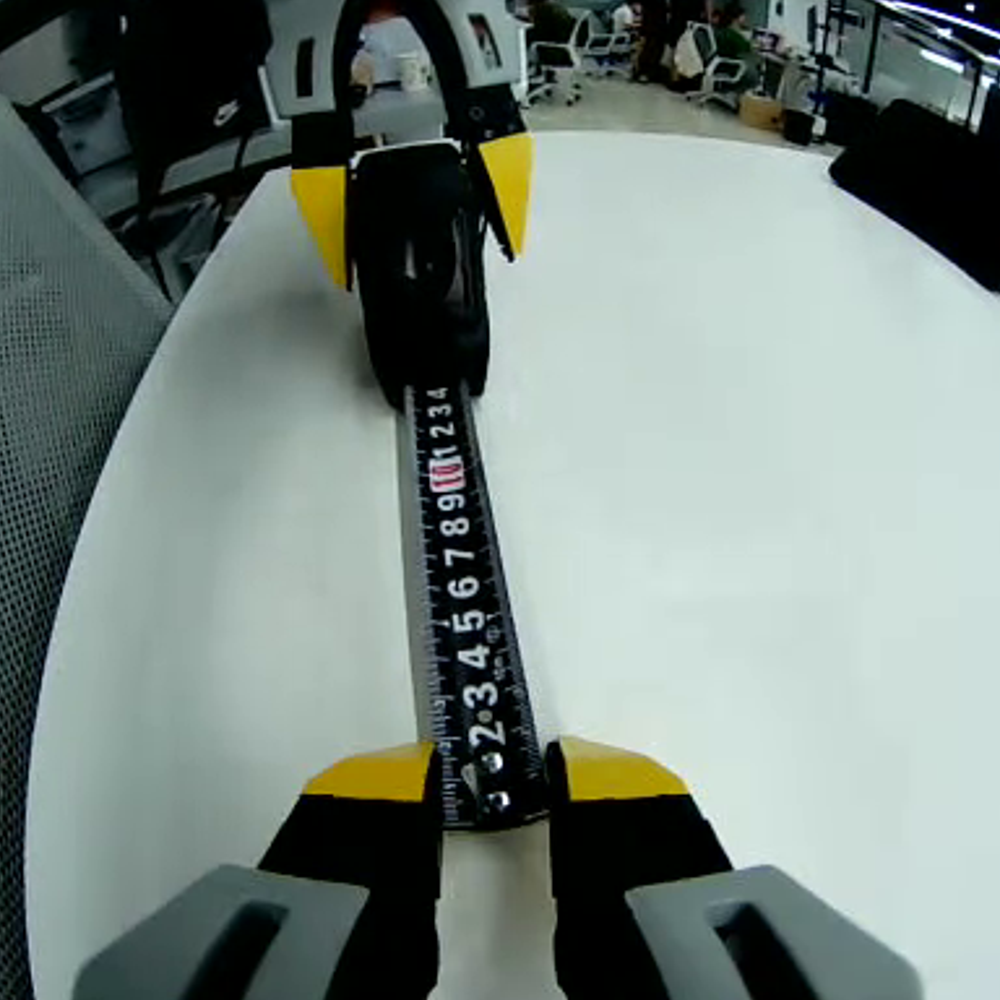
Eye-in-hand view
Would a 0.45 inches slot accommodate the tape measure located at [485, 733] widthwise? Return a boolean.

False

